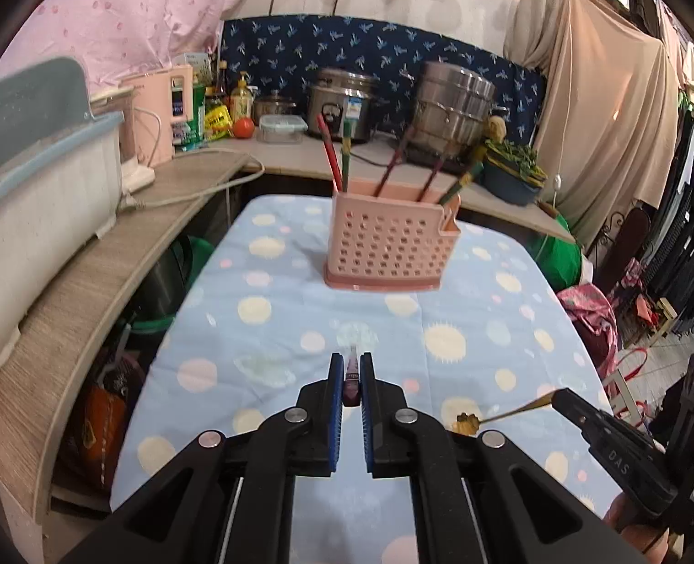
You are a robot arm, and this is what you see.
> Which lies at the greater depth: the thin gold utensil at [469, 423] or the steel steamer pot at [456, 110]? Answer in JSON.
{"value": "steel steamer pot"}
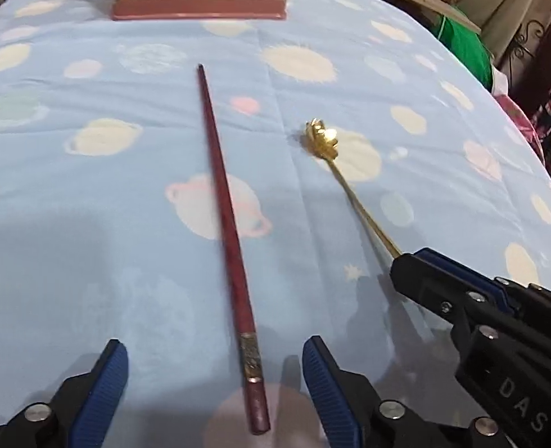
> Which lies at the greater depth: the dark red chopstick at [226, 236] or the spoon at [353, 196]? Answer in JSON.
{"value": "spoon"}
